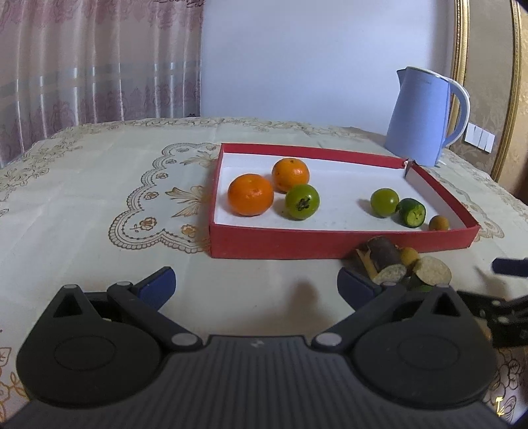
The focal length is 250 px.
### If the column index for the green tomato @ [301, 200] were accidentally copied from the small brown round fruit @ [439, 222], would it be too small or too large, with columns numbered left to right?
Too large

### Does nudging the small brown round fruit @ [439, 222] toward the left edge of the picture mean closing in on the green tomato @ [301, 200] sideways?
Yes

